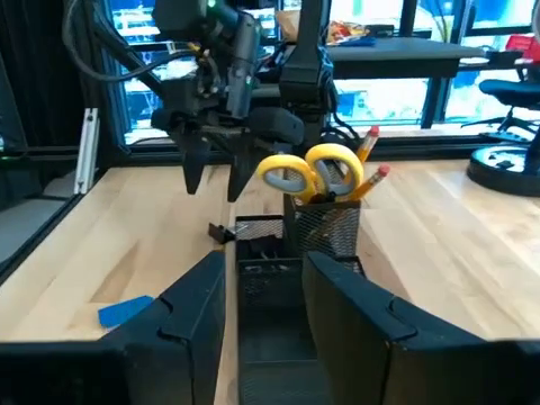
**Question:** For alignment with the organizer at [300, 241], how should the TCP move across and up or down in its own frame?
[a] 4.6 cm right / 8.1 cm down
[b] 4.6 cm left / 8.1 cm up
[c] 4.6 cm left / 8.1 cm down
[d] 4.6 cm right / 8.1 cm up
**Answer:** a

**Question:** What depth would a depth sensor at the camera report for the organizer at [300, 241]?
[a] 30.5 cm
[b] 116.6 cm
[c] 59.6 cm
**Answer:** a

